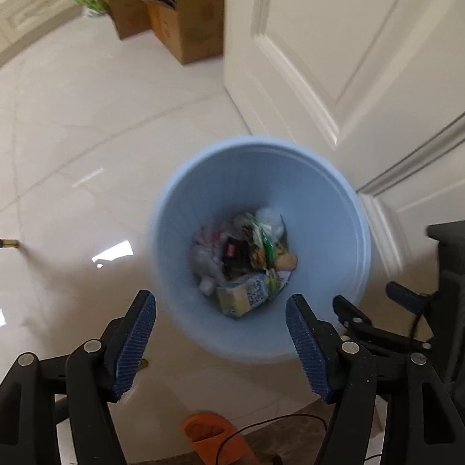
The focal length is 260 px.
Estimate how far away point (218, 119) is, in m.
0.627
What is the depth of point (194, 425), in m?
0.430
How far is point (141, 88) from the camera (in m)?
0.658
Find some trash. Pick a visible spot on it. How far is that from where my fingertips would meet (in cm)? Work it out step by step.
Where the fingertips would meet: pixel (219, 303), depth ≈ 13.1 cm
Trash: pixel (241, 260), depth ≈ 45.7 cm
Forward = object depth - fingertip depth = 45.7 - 13.1 = 32.6 cm
Right of the fingertips ≈ 3.9 cm
Down from the fingertips ≈ 0.8 cm
Straight-line distance = √(forward² + right² + down²) = √(32.6² + 3.9² + 0.8²) = 32.8 cm
